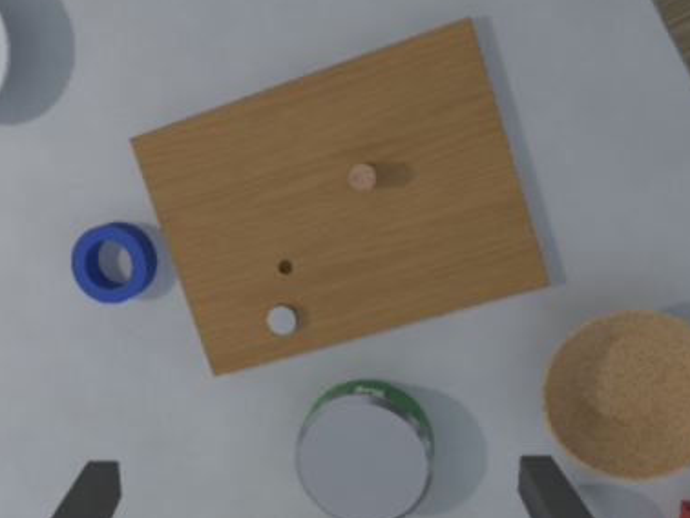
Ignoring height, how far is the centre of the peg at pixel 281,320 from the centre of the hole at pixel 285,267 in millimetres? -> 32 mm
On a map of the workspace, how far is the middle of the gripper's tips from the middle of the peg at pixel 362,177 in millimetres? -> 53 mm
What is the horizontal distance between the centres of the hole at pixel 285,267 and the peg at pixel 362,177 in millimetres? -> 76 mm
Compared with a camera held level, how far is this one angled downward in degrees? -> 77°
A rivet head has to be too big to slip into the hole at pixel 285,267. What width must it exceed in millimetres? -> 9 mm
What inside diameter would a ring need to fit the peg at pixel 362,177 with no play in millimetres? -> 15 mm
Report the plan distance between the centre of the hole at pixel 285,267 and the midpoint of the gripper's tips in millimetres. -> 68 mm
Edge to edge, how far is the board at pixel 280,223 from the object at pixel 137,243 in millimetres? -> 13 mm
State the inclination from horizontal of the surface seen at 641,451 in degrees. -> 53°
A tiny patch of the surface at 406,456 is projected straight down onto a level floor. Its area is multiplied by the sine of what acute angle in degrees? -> 90°
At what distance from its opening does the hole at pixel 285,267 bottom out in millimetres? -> 7 mm
